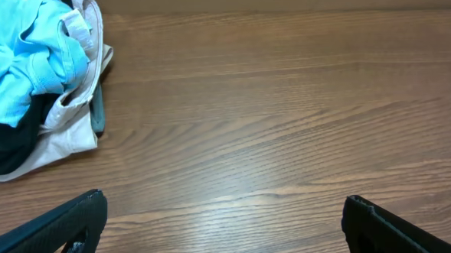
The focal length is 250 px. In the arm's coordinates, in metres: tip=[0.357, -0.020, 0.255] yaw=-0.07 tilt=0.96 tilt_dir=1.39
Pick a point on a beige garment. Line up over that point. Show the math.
Beige garment: pixel (77, 123)
Going straight down, the gripper lands at: (194, 236)
Gap right in the image ≈ -0.157 m
Gap up in the image ≈ 0.122 m
Image right, in the arm's axes = (cos(yaw), sin(yaw)) = (cos(-0.07), sin(-0.07)) = (0.998, -0.070)
Image up, in the arm's axes = (-sin(yaw), cos(yaw)) = (0.070, 0.998)
Move = gap right · image right + gap up · image up = -0.157 · (0.998, -0.070) + 0.122 · (0.070, 0.998) = (-0.148, 0.133) m
Target = tip + move = (0.357, -0.020) + (-0.148, 0.133) = (0.209, 0.113) m
Length of the move = √((-0.148)² + 0.133²) = 0.199 m
Already lined up (within 0.02 m)? 0.199 ≥ 0.02, so no
